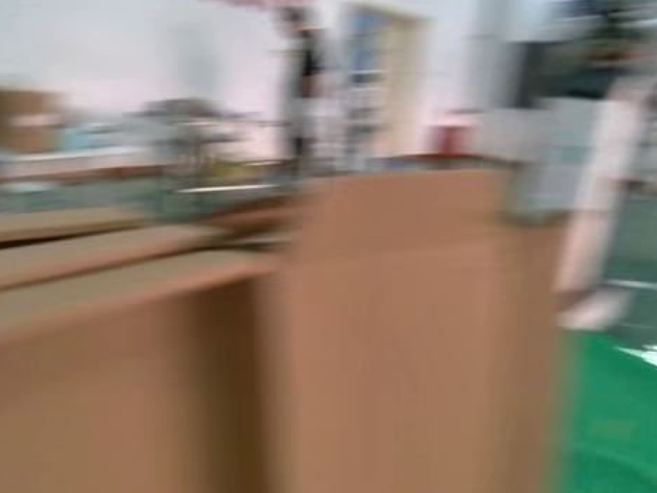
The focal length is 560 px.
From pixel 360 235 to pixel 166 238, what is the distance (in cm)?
11.2

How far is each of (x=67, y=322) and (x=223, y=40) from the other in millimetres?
5365

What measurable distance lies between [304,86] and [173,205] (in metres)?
1.619

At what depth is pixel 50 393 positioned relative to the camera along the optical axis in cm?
26.3

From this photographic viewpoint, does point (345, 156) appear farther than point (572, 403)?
Yes

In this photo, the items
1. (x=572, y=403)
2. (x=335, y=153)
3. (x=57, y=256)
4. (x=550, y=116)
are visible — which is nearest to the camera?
(x=57, y=256)

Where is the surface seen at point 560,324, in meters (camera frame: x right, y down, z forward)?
(0.167, 0.056, 0.402)

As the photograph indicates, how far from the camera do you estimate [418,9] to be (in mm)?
6425

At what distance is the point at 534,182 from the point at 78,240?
2.411 meters

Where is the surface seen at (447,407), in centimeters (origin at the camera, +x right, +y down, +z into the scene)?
(8.4, 11.4, 38.8)

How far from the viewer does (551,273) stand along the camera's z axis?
390 mm

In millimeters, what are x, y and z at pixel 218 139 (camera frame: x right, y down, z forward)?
(-925, -894, 4666)

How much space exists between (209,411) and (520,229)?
23.7 centimetres

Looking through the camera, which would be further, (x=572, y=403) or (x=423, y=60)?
(x=423, y=60)

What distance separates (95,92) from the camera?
457.5cm

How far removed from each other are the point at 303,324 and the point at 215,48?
17.205ft

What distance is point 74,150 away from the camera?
2683 millimetres

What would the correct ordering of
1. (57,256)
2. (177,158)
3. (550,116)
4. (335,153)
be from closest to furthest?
(57,256)
(550,116)
(177,158)
(335,153)

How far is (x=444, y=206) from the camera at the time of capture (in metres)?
0.349

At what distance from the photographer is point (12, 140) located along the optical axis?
2.414 metres

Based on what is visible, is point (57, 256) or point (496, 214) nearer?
point (57, 256)

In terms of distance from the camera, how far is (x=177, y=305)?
30.2 centimetres

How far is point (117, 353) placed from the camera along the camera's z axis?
0.932ft
